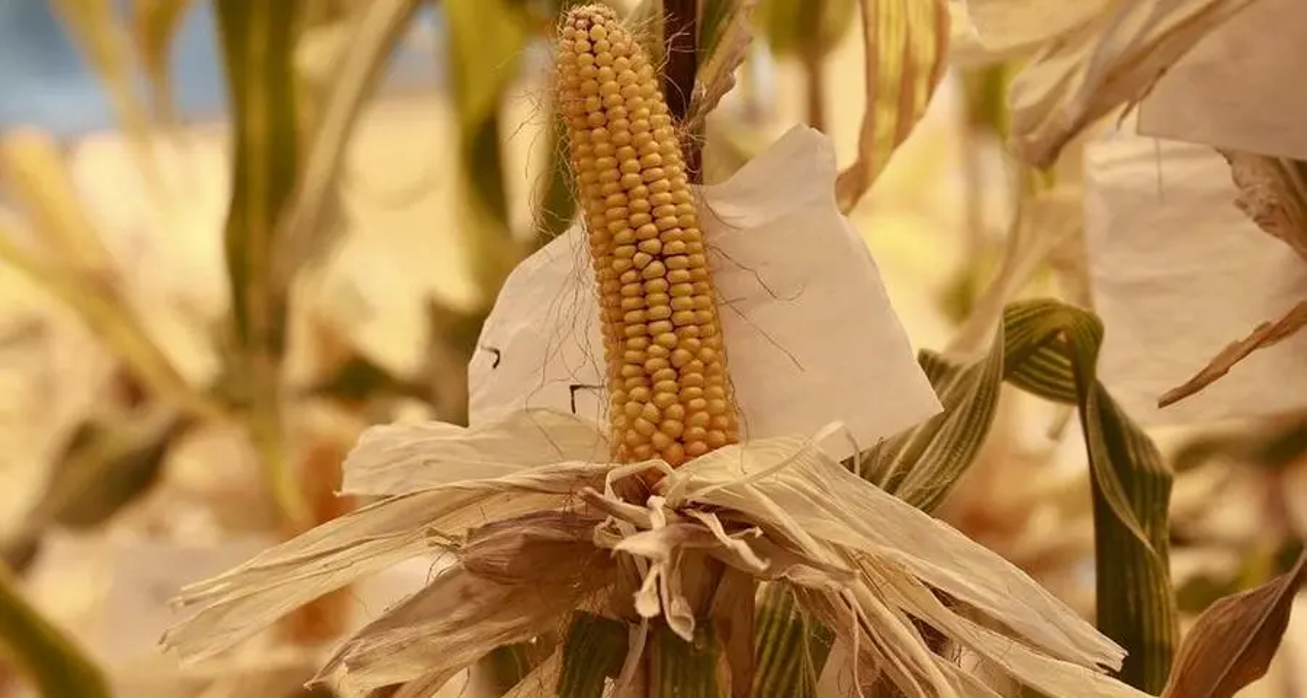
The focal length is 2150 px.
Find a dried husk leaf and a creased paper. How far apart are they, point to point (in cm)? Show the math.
Dried husk leaf: at (873, 539), depth: about 73.4 cm
Creased paper: at (766, 314), depth: about 77.8 cm
Gap in the image plane: about 8.5 cm
Depth gap = 77.8 - 73.4 = 4.4 cm
Distance = sqrt(gap in the image plane^2 + depth gap^2) = sqrt(8.5^2 + 4.4^2) = 9.6 cm
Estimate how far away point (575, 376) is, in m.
0.830
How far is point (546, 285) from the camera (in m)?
0.838
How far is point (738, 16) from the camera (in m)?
0.805
